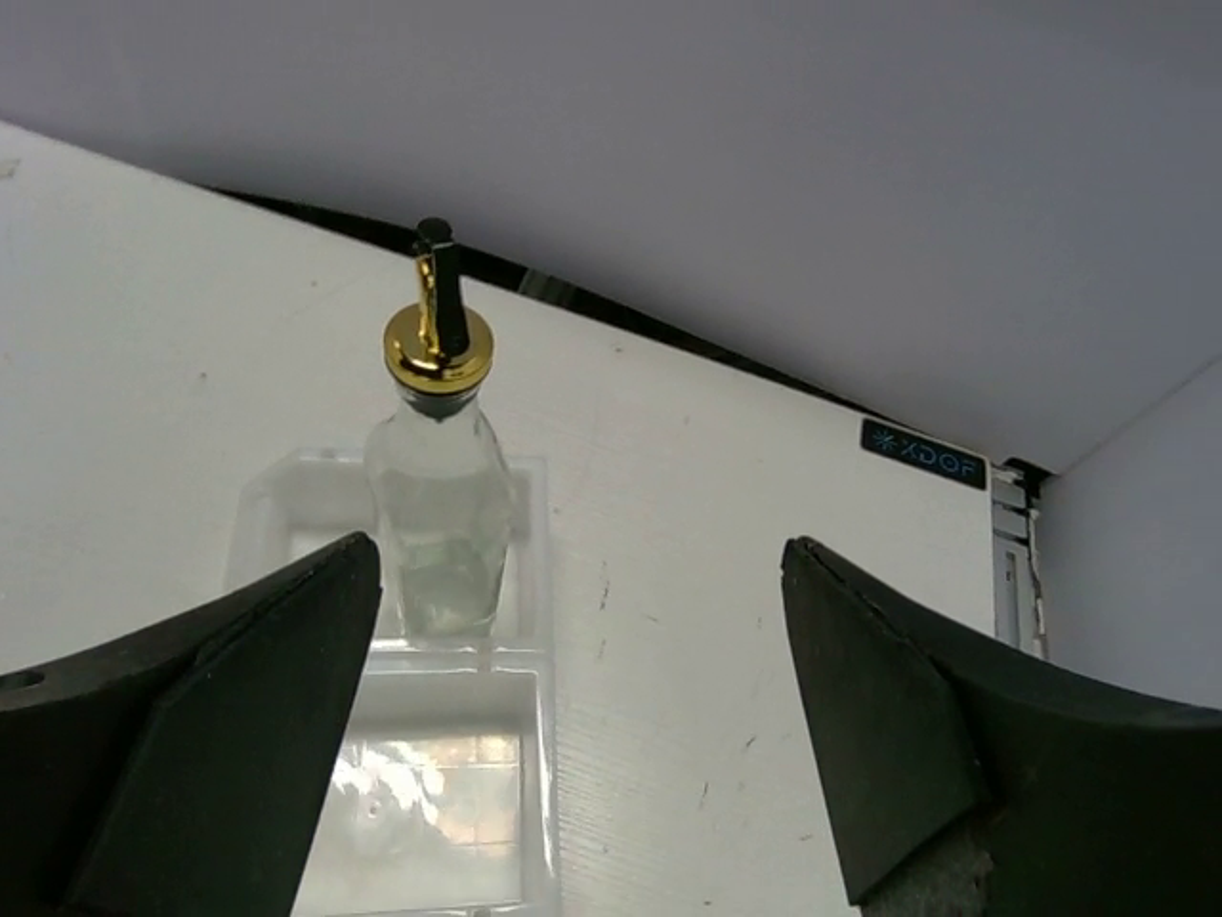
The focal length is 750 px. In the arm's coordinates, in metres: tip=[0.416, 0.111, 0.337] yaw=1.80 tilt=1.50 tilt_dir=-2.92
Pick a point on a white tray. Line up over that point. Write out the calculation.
White tray: at (440, 812)
Spot straight below the gripper: (495, 826)
Offset right in the image ≈ -0.030 m
Offset up in the image ≈ 0.006 m
Image right, in the arm's axes = (cos(yaw), sin(yaw)) = (cos(1.80), sin(1.80)) = (-0.227, 0.974)
Image up, in the arm's axes = (-sin(yaw), cos(yaw)) = (-0.974, -0.227)
Move = offset right × image right + offset up × image up = -0.030 × (-0.227, 0.974) + 0.006 × (-0.974, -0.227) = (0.001, -0.031) m
New position = tip + move = (0.416, 0.111) + (0.001, -0.031) = (0.417, 0.080) m
Distance to move = √(0.001² + (-0.031)²) = 0.031 m
Lined up already (within 0.02 m)? 0.031 ≥ 0.02, so no
